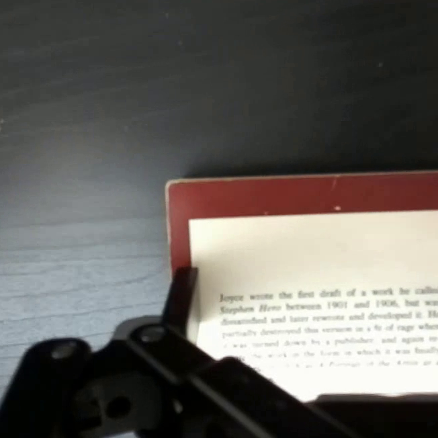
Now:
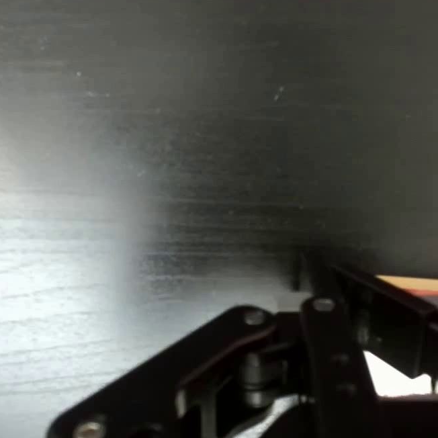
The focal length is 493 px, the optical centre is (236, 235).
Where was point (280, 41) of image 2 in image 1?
out of view
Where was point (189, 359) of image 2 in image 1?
on the gripper
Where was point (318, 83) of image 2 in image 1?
[30, 103]
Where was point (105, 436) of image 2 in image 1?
on the gripper
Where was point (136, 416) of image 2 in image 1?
on the gripper
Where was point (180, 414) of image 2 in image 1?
on the gripper
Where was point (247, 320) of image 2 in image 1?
on the gripper
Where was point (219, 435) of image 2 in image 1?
on the gripper
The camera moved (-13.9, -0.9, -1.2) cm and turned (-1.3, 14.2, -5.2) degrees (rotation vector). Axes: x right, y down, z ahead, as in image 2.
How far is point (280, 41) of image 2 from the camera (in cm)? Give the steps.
In image 1: out of view, so can't triangulate
Estimated depth: about 16.2 cm
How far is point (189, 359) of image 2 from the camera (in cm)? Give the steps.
In image 1: it moves with the camera, so can't triangulate
Estimated depth: about 10.4 cm
